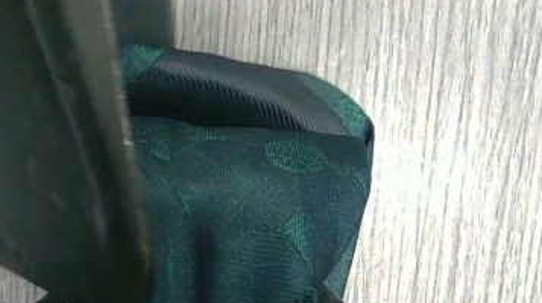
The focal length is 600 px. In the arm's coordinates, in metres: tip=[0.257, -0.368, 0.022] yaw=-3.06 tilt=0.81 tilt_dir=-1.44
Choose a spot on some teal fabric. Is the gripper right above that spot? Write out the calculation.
Teal fabric: at (255, 208)
Going straight down, the gripper lands at: (194, 265)
Offset right in the image ≈ 0.013 m
Offset up in the image ≈ 0.019 m
Image right, in the arm's axes = (cos(yaw), sin(yaw)) = (cos(-3.06), sin(-3.06)) = (-0.997, -0.082)
Image up, in the arm's axes = (-sin(yaw), cos(yaw)) = (0.082, -0.997)
Move = offset right * image right + offset up * image up = 0.013 * (-0.997, -0.082) + 0.019 * (0.082, -0.997) = (-0.011, -0.020) m
Goal = tip + move = (0.257, -0.368) + (-0.011, -0.020) = (0.246, -0.388) m
Length of the move = sqrt((-0.011)^2 + (-0.020)^2) = 0.023 m
Lined up (within 0.02 m)? 0.023 >= 0.02, so no
